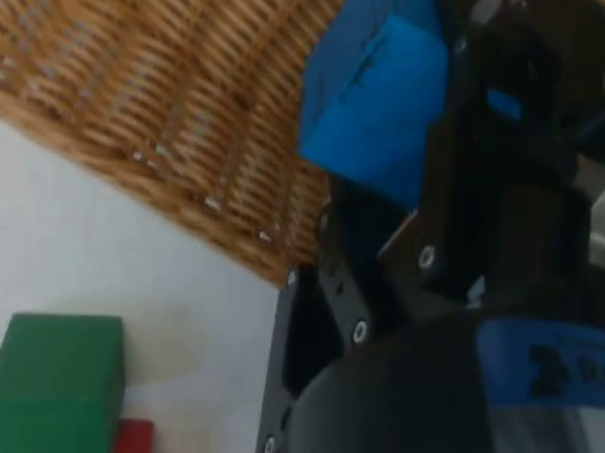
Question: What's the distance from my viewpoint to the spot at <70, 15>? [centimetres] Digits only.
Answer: 29.7

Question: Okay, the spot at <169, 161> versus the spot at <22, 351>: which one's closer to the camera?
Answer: spot at <169, 161>

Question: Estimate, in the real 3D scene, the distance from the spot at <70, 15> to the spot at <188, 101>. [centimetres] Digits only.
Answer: 4.9

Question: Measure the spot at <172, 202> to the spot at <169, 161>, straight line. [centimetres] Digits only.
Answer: 1.5

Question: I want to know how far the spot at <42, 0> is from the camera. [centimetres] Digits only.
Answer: 29.2

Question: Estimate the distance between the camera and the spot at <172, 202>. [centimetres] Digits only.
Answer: 29.8

